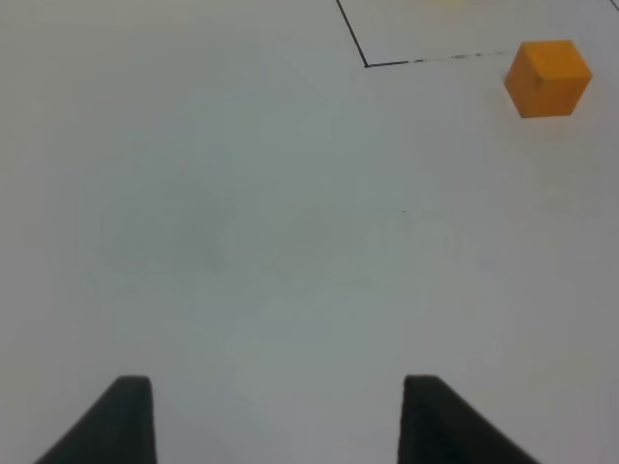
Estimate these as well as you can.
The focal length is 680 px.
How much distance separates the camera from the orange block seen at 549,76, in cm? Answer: 49.5 cm
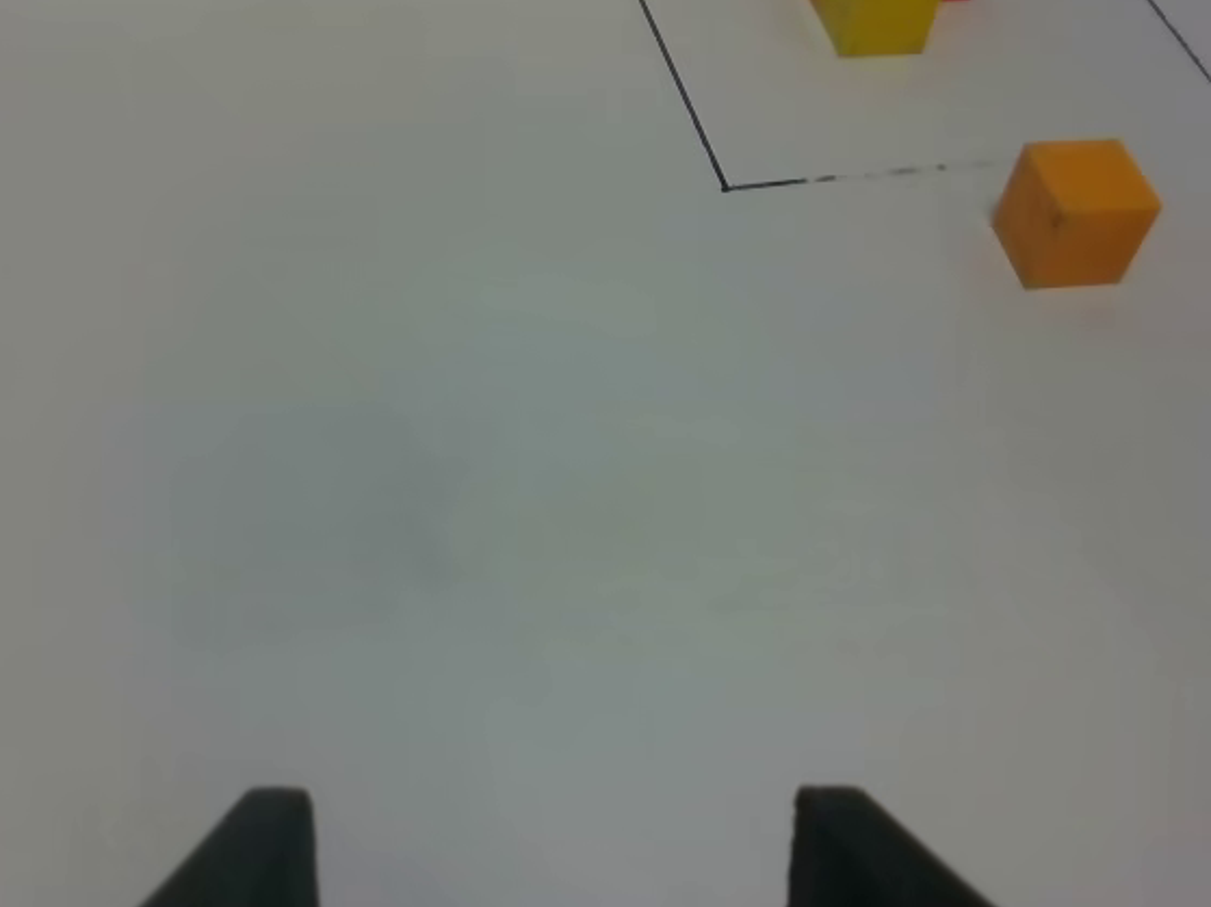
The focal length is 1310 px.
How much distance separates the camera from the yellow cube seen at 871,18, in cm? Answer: 59.9 cm
